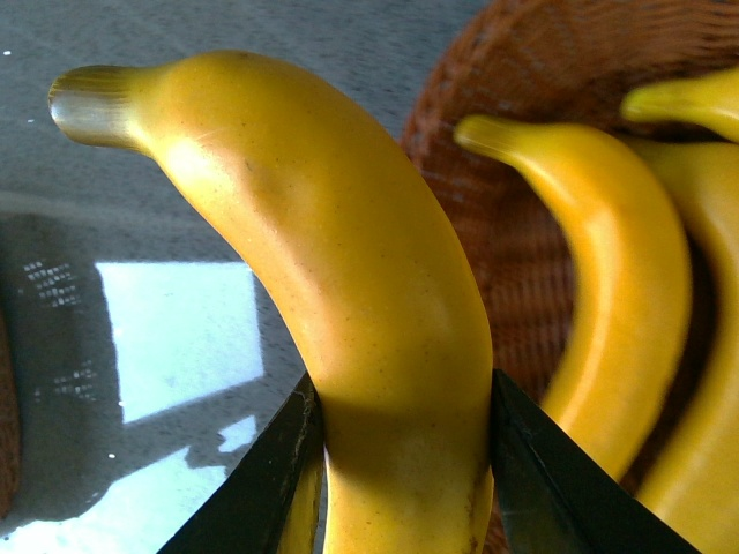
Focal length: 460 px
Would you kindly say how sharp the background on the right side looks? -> Slightly blurry and out of focus.
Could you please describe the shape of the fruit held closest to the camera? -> It is long and curved, with a narrow stem at one end.
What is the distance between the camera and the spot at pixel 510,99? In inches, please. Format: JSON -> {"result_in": 8.1}
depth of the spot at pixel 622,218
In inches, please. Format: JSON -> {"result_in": 6.6}
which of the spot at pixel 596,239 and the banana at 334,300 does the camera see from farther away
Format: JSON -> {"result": "spot at pixel 596,239"}
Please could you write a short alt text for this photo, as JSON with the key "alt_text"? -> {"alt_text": "A yellow banana between dark gripper fingers, with more bananas in a brown woven basket beside it on a dark speckled surface."}
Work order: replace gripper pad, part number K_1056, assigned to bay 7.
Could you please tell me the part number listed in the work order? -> The part number is K_1056.
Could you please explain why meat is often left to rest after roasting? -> Resting lets the juices settle back into the meat, so it stays moist when it is carved.
